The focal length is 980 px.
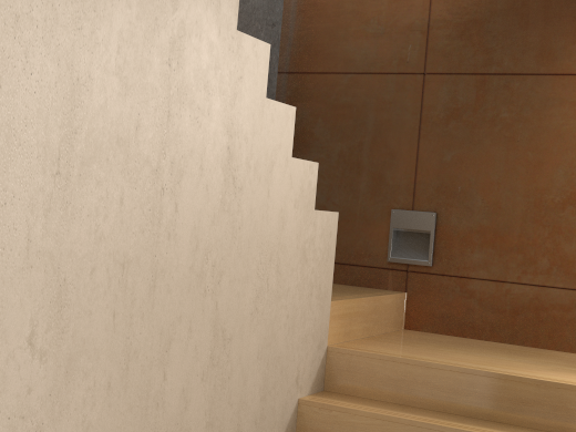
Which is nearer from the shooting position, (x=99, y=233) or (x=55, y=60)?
(x=55, y=60)

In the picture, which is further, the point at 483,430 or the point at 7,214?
the point at 483,430

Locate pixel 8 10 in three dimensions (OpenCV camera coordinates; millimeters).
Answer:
(-614, -453, 2106)

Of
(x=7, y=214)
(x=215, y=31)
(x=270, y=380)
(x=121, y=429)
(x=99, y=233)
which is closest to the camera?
(x=7, y=214)

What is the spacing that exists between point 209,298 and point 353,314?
131 centimetres

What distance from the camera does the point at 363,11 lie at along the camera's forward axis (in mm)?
5052

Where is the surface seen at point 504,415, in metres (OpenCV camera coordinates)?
(0.78, 0.73, 3.71)

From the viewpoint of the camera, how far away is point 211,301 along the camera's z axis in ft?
10.1

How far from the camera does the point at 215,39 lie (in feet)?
9.73

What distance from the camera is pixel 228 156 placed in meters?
3.10

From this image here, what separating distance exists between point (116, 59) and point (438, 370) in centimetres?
193

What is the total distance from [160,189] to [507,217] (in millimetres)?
2418

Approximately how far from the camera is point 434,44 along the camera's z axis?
16.1 ft

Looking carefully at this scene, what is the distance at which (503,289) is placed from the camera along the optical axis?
186 inches

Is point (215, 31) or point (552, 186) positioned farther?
point (552, 186)

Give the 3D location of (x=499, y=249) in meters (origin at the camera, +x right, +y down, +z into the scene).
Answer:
(0.98, 0.16, 4.74)

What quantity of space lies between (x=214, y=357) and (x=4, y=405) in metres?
1.01

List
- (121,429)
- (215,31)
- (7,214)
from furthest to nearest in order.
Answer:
(215,31) > (121,429) > (7,214)

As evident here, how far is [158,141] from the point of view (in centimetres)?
272

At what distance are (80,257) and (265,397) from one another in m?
1.28

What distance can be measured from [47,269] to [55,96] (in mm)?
413

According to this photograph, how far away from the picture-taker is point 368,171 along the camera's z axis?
5.01 metres

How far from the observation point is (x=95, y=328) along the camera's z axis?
2511 mm
